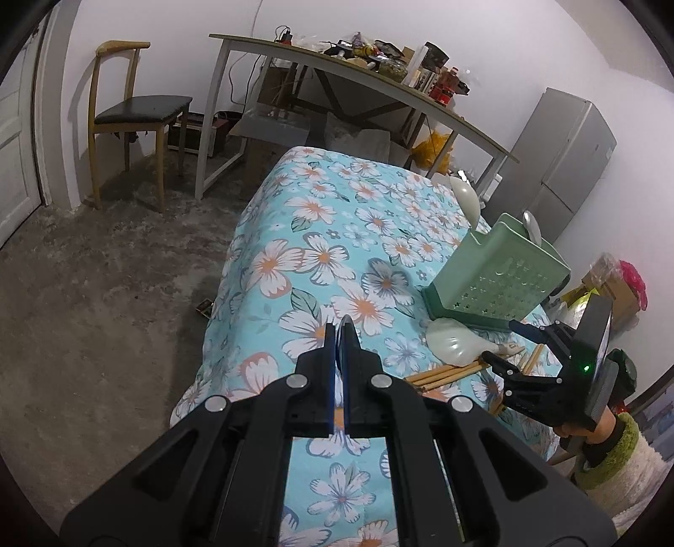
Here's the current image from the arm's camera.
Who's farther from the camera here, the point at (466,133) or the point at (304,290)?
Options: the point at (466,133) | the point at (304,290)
the point at (466,133)
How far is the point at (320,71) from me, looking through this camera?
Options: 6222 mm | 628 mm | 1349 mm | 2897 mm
1349 mm
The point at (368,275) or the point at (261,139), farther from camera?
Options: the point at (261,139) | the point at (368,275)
the point at (261,139)
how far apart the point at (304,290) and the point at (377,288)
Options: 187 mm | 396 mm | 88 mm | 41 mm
88 mm
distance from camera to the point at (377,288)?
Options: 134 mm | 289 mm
289 mm
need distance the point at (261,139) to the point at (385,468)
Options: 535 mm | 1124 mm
1124 mm
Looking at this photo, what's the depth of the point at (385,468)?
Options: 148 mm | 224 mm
148 mm
